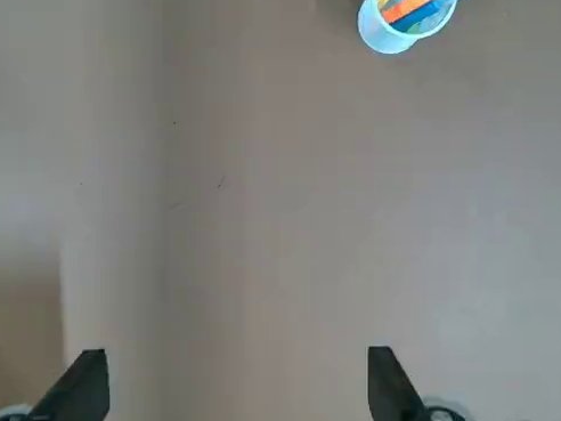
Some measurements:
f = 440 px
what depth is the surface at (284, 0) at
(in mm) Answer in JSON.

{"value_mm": 548}

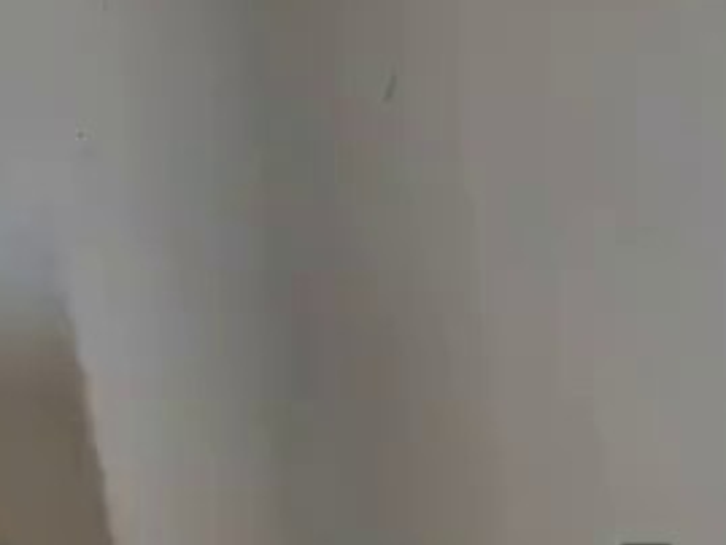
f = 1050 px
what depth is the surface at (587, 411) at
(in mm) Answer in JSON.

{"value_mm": 638}

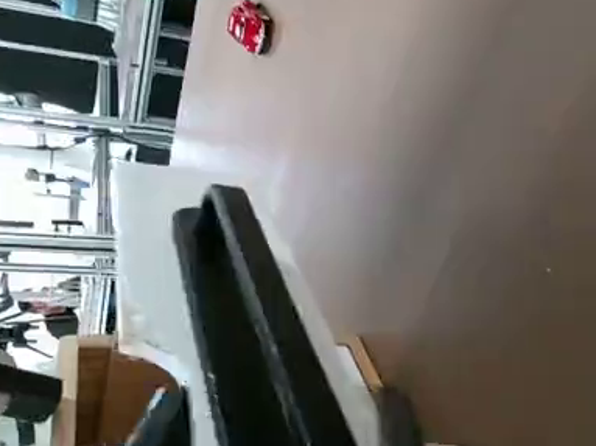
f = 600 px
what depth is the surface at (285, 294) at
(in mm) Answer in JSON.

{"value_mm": 180}

